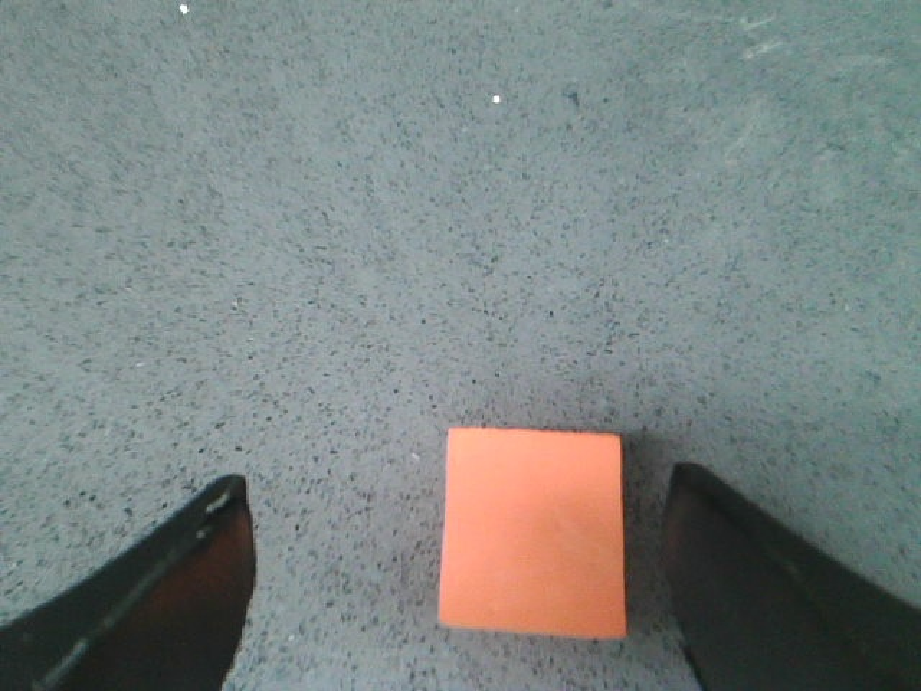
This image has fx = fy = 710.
TCP delta to the orange cube - right by 2.1 cm, down by 7.5 cm, forward by 9.0 cm
